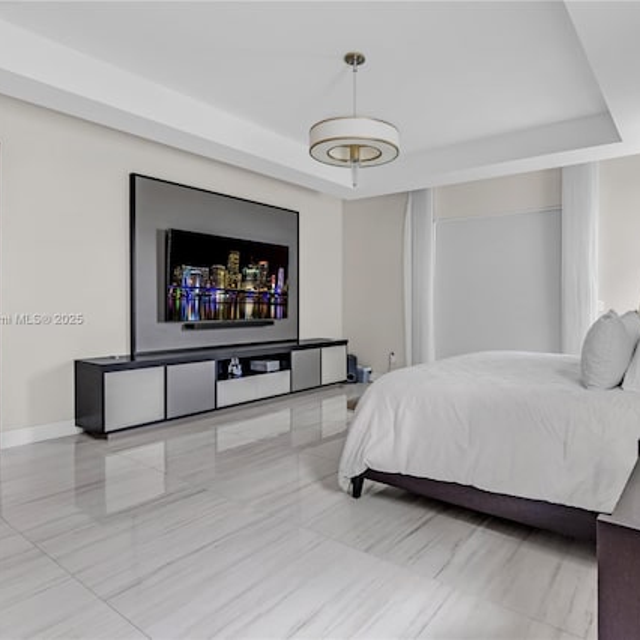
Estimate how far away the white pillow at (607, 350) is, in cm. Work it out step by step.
Edge pixels: (623, 313), (591, 388)
Actual size ≈ 36.2 cm
Size in the image = sqrt((623 - 591)^2 + (388 - 313)^2) = 82 px
Focal length ≈ 480 px
Distance = focal length * actual size / size in the image = 480 * 36.2 / 82 = 211.9 cm
